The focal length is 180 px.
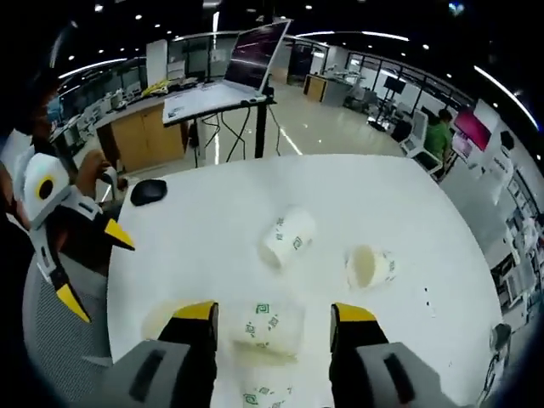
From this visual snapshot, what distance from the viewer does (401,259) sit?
0.305 meters

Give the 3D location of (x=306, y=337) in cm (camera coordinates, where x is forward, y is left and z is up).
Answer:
(20.9, -4.7, -17.1)

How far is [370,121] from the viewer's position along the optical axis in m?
3.370

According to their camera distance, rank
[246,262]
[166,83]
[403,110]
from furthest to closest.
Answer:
[403,110], [166,83], [246,262]

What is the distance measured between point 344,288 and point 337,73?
207.76 inches

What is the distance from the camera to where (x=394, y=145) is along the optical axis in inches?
109.26

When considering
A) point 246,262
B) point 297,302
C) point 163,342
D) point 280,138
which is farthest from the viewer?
point 280,138

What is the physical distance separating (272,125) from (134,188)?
2495mm

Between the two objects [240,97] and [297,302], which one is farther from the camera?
[240,97]

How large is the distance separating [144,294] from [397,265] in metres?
0.410

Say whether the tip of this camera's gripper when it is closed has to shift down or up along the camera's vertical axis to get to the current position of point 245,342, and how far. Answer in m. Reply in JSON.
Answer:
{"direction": "down", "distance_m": 0.088}

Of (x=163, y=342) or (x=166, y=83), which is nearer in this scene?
(x=163, y=342)

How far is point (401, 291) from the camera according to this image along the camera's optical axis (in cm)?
25.9

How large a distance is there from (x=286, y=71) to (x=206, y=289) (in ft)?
20.850

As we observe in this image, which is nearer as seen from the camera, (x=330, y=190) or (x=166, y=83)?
(x=330, y=190)

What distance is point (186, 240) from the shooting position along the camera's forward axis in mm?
288

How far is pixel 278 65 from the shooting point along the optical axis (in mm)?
4170

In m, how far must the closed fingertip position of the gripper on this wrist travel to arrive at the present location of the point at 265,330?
0.078

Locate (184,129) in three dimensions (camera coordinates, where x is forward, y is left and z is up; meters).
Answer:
(1.530, 0.928, 0.914)

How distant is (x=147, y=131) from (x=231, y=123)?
4.540ft

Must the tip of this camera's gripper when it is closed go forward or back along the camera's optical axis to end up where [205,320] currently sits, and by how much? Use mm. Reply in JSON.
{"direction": "back", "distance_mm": 44}

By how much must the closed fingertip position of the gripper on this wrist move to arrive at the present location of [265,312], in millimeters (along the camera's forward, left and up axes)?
(51, 20, -50)

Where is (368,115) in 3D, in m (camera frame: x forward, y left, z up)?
(3.882, -2.664, 2.863)

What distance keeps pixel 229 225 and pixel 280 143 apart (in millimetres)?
1983

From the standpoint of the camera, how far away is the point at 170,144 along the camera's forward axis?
144.4cm

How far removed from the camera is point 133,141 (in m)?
1.228

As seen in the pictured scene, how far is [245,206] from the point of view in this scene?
0.351 meters
